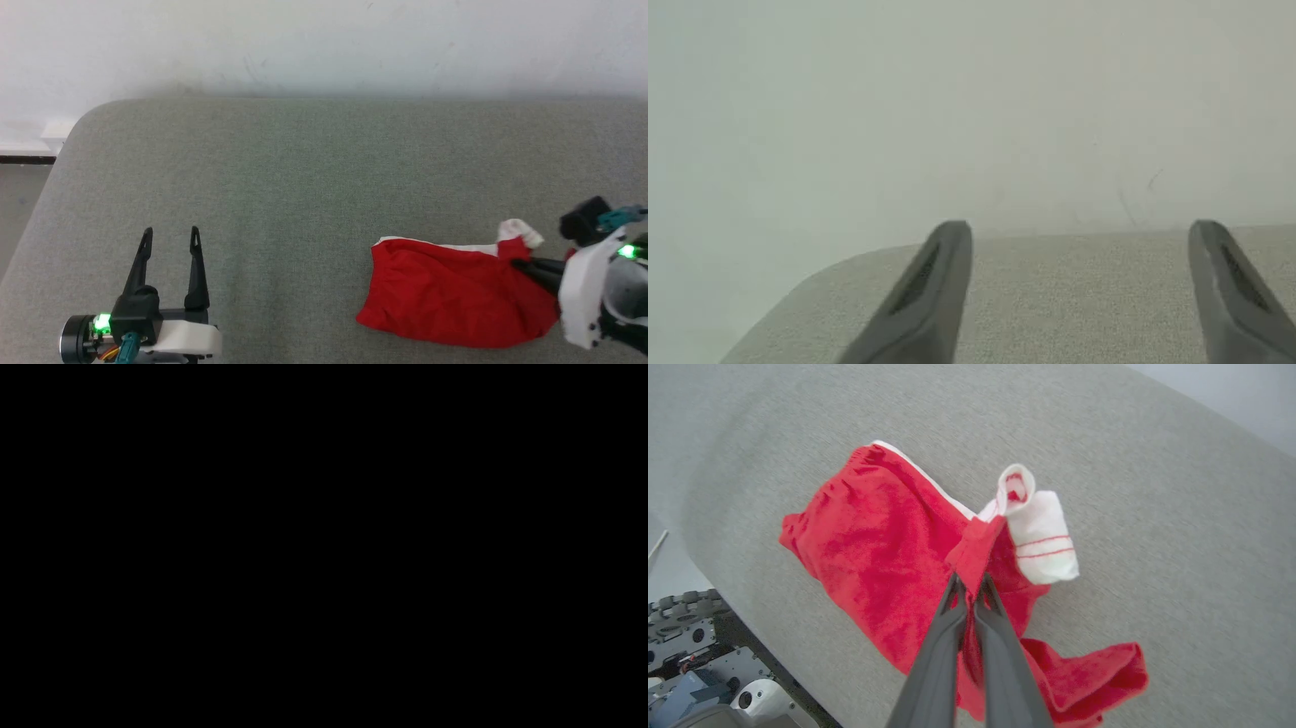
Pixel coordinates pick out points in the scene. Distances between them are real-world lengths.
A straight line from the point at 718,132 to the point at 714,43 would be 10.3 cm long.
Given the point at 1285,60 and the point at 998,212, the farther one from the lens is the point at 998,212.
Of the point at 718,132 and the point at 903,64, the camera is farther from the point at 718,132.
